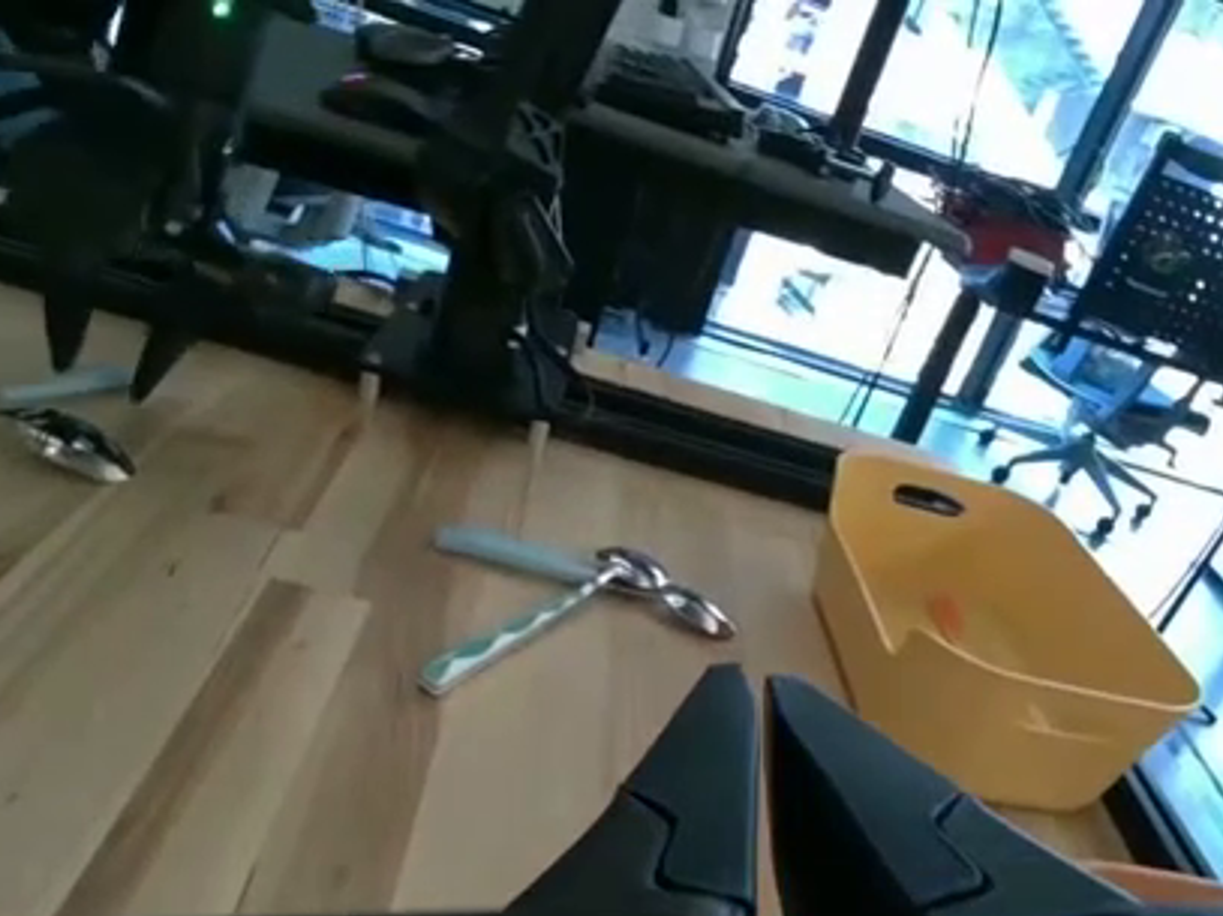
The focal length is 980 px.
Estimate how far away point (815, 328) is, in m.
3.595
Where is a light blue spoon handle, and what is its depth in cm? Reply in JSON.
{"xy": [473, 542], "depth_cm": 49.1}
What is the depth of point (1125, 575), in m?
3.083
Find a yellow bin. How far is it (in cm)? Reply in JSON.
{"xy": [981, 686], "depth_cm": 40.2}
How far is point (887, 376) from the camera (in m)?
3.547
